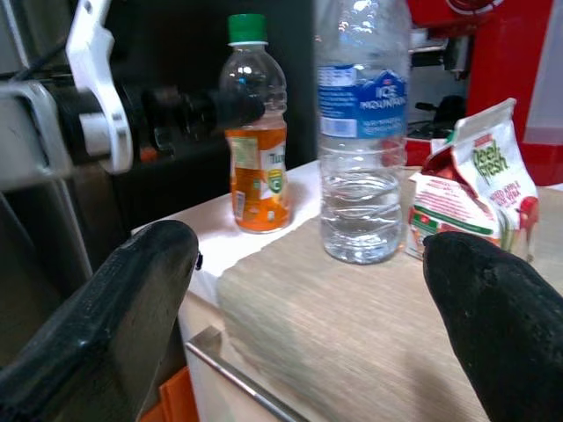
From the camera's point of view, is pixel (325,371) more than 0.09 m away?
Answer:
yes
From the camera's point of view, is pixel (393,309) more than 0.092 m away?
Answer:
yes
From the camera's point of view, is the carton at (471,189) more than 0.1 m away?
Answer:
yes
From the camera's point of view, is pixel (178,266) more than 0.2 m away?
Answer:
no
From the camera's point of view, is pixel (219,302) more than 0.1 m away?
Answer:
yes
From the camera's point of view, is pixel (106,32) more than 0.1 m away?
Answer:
yes
